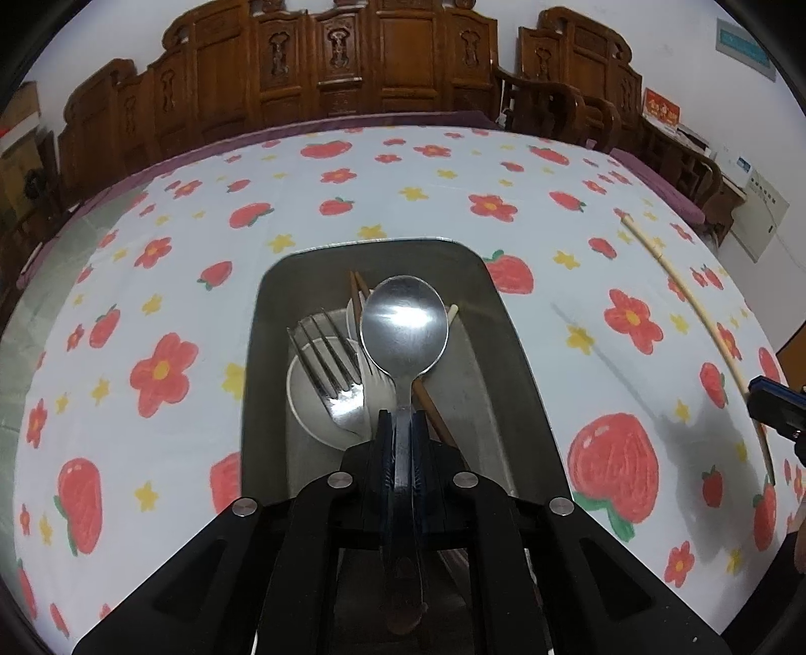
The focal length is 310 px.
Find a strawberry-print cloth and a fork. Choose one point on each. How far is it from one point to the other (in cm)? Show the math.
Strawberry-print cloth: pixel (135, 355), depth ≈ 18.3 cm
Fork: pixel (342, 401), depth ≈ 14.1 cm
Offset across the image ≈ 19.1 cm
Depth offset = 18.3 − 14.1 = 4.2 cm
Total distance = √(offset across the image² + depth offset²) = √(19.1² + 4.2²) = 19.6 cm
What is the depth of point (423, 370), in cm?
14.1
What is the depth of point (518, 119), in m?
0.749
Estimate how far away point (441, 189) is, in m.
0.316
